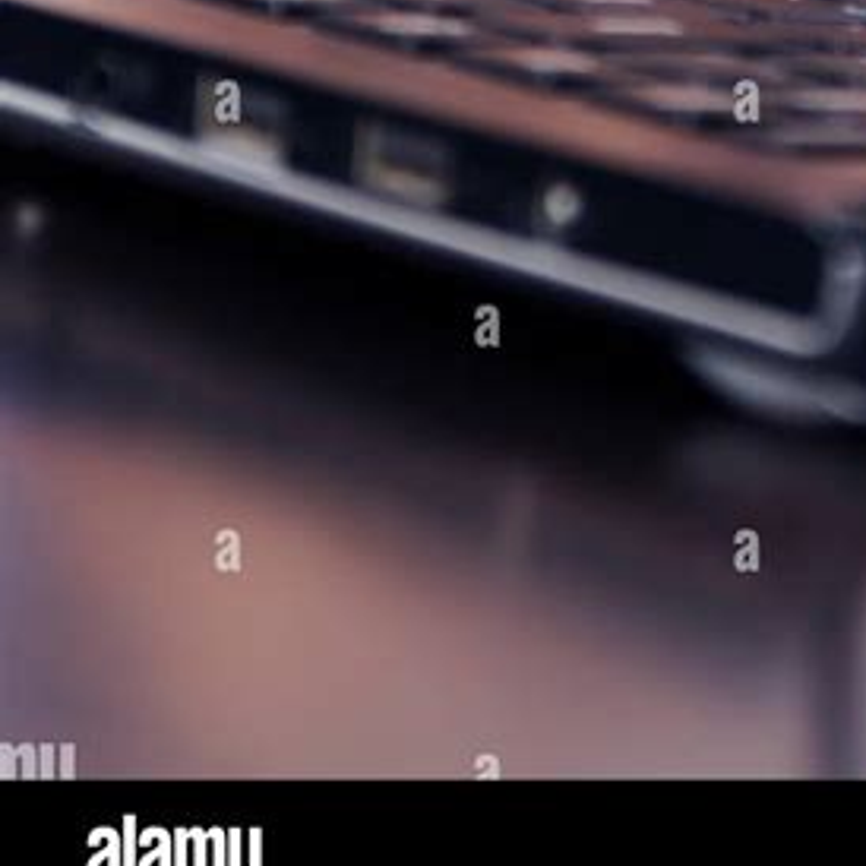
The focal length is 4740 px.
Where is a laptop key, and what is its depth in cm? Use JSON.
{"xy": [399, 26], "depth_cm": 63.7}
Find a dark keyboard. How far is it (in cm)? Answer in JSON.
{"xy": [621, 23], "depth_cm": 64.4}
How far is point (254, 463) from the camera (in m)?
0.552
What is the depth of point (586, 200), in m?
0.543
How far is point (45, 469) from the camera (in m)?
0.549
